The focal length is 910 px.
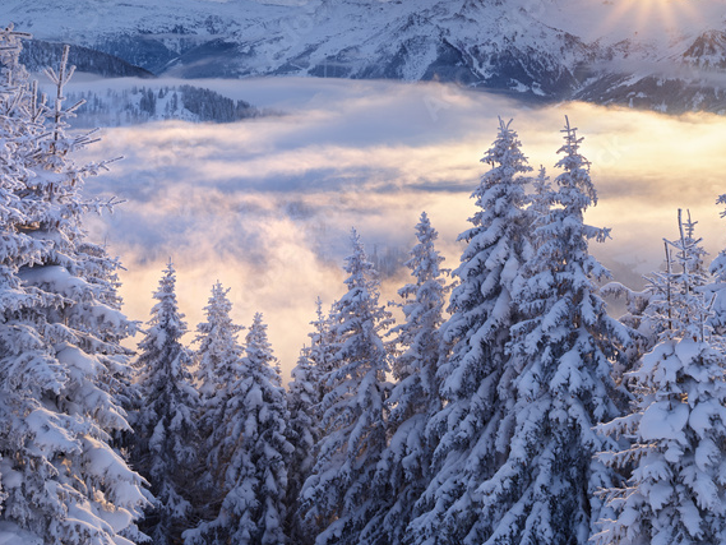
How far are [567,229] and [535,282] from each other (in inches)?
65.8

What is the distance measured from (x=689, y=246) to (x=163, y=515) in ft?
78.7

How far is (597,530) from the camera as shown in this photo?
70.1 ft

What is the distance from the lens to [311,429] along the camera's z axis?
38594mm

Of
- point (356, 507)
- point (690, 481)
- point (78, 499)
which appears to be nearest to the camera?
point (690, 481)

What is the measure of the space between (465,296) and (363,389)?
21.7 feet

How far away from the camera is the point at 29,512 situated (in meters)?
14.2

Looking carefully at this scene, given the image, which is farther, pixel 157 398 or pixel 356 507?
pixel 157 398

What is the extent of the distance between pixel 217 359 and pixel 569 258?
20145 millimetres

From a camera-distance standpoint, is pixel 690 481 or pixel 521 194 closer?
pixel 690 481

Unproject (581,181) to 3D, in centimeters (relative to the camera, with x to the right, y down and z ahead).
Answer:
(556, -230, 2291)

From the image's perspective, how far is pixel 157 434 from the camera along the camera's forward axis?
34045 mm

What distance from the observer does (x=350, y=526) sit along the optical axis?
29746 millimetres

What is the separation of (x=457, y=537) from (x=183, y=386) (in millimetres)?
14468

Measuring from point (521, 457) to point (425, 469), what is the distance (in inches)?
250

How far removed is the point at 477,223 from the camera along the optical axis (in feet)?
82.2

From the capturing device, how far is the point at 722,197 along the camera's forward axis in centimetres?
2145

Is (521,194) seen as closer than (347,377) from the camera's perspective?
Yes

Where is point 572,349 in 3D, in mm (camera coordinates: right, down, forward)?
(5155, 1889, 22058)

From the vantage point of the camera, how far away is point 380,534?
94.2 feet

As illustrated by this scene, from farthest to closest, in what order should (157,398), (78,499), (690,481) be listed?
(157,398), (78,499), (690,481)

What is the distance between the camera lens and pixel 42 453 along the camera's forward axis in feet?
46.1

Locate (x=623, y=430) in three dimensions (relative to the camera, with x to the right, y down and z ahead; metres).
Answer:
(4.42, 2.69, 15.13)
